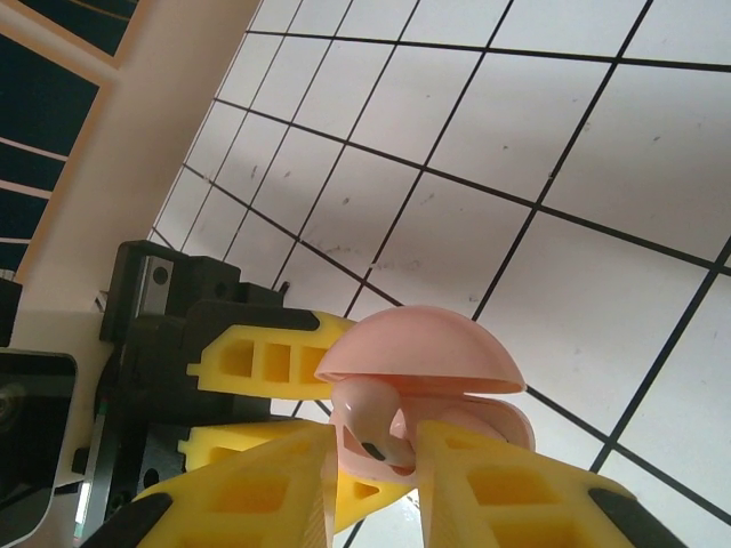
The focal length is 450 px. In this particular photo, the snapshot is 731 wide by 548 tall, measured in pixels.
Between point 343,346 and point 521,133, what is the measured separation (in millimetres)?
255

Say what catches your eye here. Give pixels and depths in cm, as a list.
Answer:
- earbud (368,421): 9.6 cm
- case (417,348): 9.6 cm

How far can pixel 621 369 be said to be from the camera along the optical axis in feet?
0.756

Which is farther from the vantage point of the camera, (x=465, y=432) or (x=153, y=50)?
(x=153, y=50)

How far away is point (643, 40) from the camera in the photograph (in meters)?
0.266

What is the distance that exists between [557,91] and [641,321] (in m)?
0.158

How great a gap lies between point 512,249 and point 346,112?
0.227m

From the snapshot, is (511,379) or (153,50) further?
(153,50)

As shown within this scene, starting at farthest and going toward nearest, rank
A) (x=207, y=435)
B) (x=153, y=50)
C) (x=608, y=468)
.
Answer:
(x=153, y=50)
(x=608, y=468)
(x=207, y=435)

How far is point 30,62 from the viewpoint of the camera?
54.4cm

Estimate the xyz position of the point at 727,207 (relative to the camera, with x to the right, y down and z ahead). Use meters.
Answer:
(0.178, -0.035, 0.220)

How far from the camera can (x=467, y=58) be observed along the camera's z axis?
349 mm

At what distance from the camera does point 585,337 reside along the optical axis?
24.6cm

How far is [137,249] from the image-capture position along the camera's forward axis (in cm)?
15.0

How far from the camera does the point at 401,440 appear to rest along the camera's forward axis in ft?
0.333

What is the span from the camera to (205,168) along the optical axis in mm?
582

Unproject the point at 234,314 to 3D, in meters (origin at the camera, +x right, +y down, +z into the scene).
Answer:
(-0.038, 0.010, 0.130)

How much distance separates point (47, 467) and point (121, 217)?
647 millimetres
